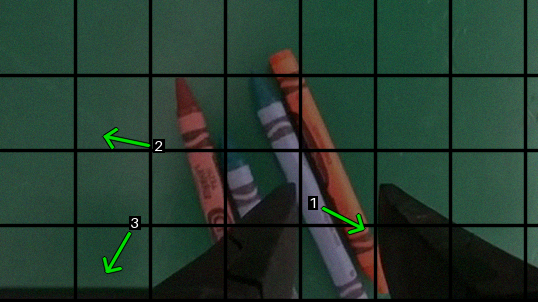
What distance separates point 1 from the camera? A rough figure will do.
137 mm
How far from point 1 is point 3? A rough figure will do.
84 mm
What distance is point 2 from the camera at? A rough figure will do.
132 mm
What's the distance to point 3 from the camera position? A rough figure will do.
131 mm
